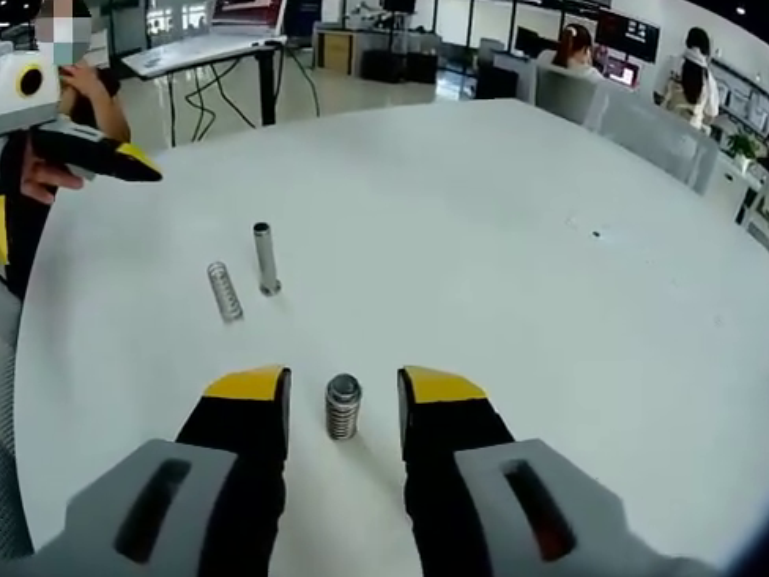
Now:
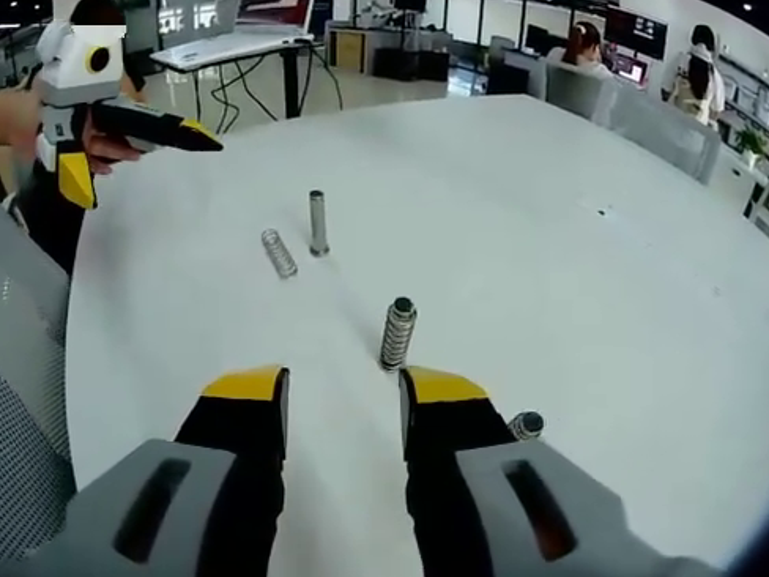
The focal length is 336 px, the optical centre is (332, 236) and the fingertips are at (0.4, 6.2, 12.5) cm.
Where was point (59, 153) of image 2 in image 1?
out of view
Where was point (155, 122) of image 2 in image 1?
[92, 148]
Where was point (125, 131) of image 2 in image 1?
[63, 158]
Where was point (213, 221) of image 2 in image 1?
[163, 249]
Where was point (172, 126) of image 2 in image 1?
[108, 153]
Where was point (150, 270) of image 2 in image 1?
[92, 305]
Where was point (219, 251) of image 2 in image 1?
[165, 285]
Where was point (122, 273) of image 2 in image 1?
[65, 307]
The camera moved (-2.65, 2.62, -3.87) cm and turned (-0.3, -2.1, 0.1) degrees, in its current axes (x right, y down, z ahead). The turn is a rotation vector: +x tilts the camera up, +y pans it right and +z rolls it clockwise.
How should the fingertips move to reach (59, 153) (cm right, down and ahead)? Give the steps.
Same point in image 1: out of view, so can't triangulate
Depth by eye ≈ 18.0 cm
Right of the camera ≈ -20.1 cm
Down from the camera ≈ -6.1 cm
Offset = (right, down, depth) - fingertips = (-20.1, -6.1, 18.0) - (0.4, 6.2, 12.5) = (-20.5, -12.3, 5.5) cm
Would closing now pinch that exact spot? no
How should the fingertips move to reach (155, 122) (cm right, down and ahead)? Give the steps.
Same point in image 1: (92, 148)
Lens distortion: too large to triangulate
Depth by eye ≈ 24.6 cm
Right of the camera ≈ -15.2 cm
Down from the camera ≈ -9.7 cm
Offset = (right, down, depth) - fingertips = (-15.2, -9.7, 24.6) - (0.4, 6.2, 12.5) = (-15.6, -15.9, 12.1) cm
Would closing now pinch that exact spot? no
